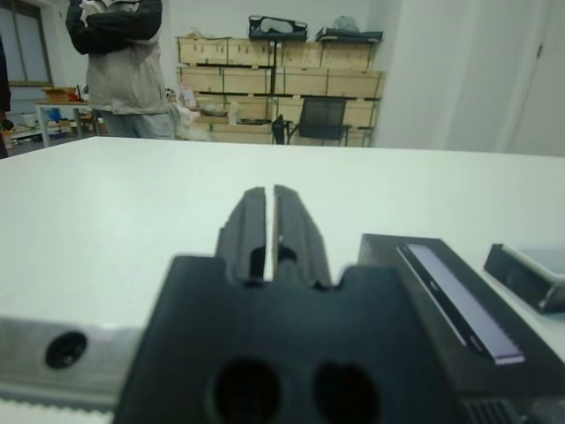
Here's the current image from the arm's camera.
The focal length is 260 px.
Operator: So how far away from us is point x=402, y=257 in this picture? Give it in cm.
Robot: 13
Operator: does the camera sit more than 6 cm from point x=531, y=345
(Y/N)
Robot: Y
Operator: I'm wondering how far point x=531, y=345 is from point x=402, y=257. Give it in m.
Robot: 0.06
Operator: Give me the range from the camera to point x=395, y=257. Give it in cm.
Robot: 13
